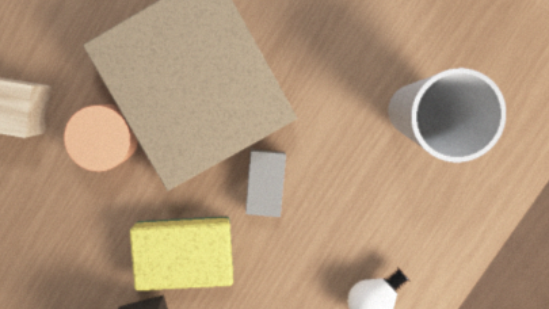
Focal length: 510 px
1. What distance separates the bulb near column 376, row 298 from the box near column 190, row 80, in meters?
~0.241 meters
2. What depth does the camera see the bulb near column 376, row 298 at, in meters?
~0.442 meters
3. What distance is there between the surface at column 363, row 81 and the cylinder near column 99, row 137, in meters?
~0.233 meters
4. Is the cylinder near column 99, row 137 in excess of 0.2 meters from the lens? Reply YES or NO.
YES
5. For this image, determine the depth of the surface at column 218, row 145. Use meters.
~0.410 meters
